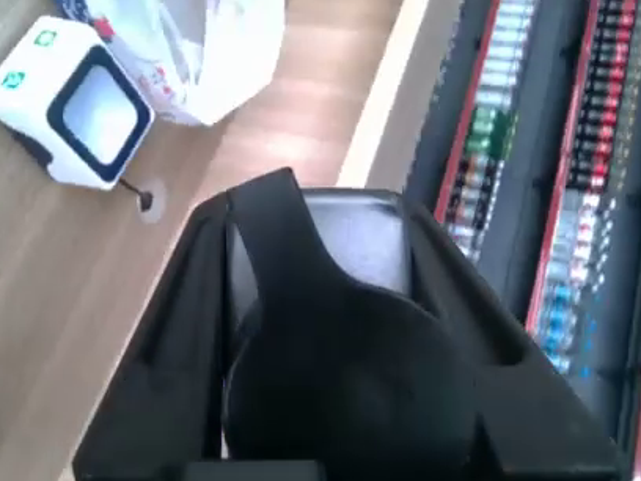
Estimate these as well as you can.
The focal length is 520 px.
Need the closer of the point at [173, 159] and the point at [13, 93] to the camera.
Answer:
the point at [13, 93]
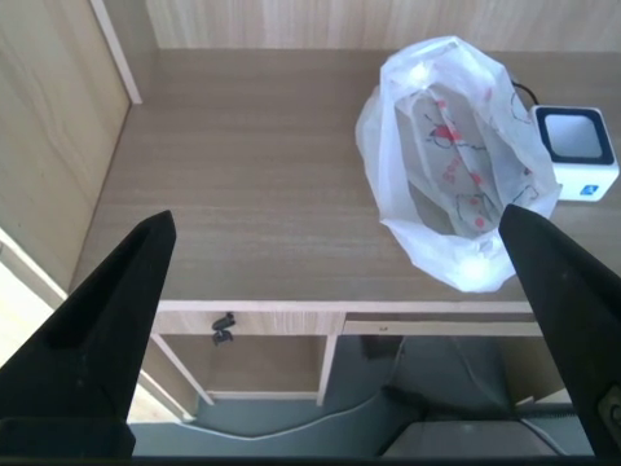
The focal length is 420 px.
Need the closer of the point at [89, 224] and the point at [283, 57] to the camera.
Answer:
the point at [89, 224]
